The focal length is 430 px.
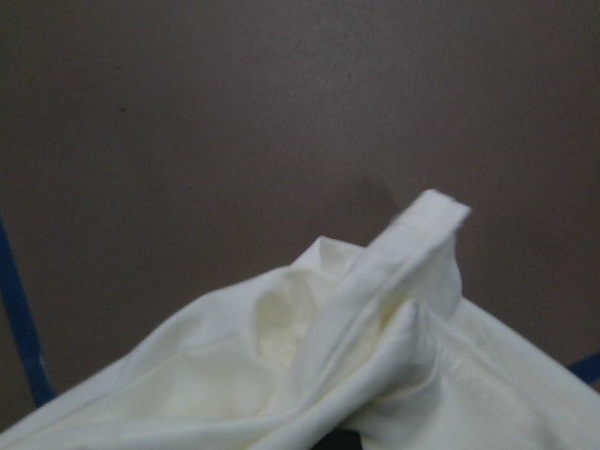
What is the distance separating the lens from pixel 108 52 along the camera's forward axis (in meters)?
0.21

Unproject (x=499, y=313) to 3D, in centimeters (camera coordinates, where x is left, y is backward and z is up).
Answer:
(-8.7, -19.1, -4.0)

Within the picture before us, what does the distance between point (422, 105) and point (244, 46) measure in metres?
0.09

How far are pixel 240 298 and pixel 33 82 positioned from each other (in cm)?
14.9

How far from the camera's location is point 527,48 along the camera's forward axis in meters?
0.21

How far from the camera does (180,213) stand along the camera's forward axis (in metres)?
0.20

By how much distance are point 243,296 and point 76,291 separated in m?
0.08

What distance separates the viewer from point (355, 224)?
198 mm

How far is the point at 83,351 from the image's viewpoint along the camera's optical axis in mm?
193

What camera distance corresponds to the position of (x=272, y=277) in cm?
19.0

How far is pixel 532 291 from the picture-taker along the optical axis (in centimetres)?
19.2

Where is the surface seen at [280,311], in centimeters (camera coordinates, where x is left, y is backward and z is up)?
(0.9, -18.2, -3.7)

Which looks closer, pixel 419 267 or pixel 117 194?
pixel 419 267

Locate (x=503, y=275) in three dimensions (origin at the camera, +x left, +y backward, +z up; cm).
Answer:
(-9.0, -19.3, -2.3)

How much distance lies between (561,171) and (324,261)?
0.385 ft

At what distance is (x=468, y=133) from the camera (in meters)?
0.20

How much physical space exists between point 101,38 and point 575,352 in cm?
26.5

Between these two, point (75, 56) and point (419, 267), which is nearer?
point (419, 267)

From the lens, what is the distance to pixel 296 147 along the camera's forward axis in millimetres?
205

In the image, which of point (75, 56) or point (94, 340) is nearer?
point (94, 340)

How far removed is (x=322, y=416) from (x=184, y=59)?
0.17 metres
